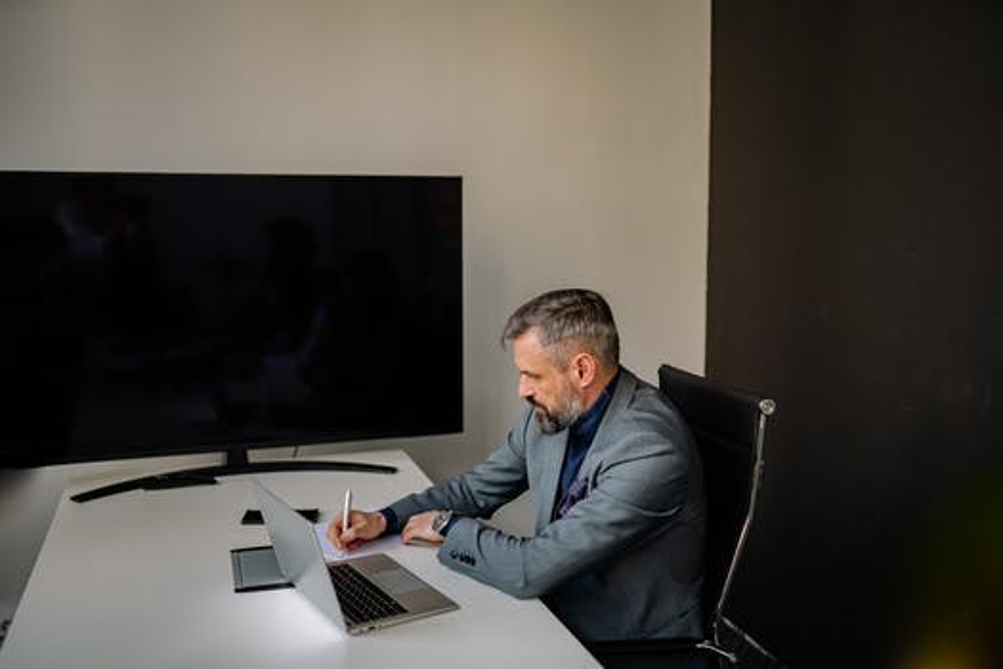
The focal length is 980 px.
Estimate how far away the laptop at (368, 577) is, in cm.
176.8
